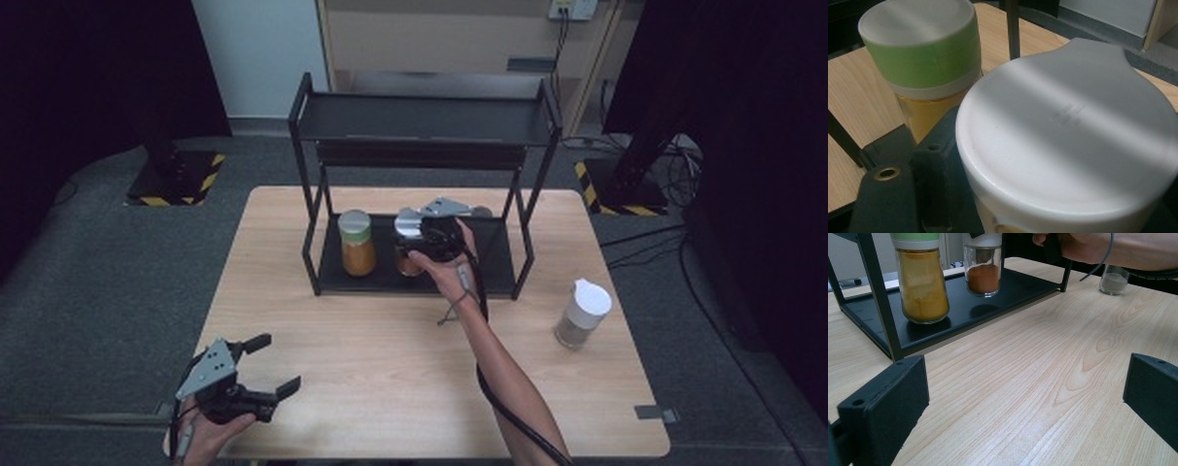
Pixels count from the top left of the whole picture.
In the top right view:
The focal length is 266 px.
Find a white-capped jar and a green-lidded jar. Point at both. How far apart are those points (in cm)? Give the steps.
White-capped jar: at (1070, 137), depth ~ 7.3 cm
Green-lidded jar: at (921, 47), depth ~ 12.0 cm
Difference across the image ~ 7.1 cm
Depth difference = 12.0 - 7.3 = 4.7 cm
Straight-line distance = sqrt(difference across the image**2 + depth difference**2) = sqrt(7.1**2 + 4.7**2) = 8.5 cm
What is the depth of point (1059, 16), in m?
1.768
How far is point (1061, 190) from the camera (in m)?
0.062
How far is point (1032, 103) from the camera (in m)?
0.081
